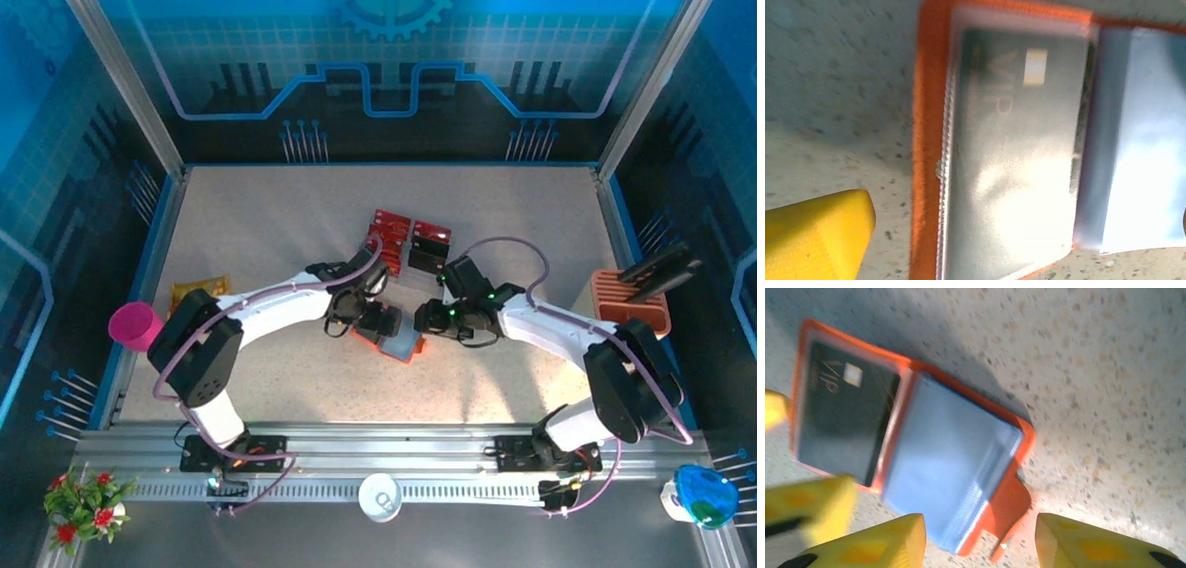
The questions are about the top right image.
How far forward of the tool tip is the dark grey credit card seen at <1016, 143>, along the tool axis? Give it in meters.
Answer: Approx. 0.015 m.
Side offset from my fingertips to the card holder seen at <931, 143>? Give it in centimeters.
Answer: Approximately 2.8 cm left.
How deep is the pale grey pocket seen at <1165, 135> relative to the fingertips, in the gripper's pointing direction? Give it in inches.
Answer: Around 1.7 in forward.
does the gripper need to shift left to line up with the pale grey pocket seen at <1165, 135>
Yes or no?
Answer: no
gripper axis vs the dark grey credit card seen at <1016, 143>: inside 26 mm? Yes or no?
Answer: yes
